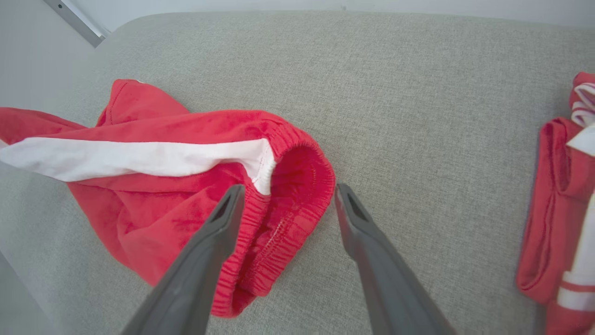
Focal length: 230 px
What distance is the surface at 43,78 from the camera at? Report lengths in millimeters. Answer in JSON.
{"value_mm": 762}
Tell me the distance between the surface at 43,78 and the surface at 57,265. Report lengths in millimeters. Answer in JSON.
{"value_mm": 949}
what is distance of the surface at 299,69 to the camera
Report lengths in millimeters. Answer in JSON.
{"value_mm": 228}
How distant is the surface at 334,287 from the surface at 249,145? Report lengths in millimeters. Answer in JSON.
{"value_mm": 100}
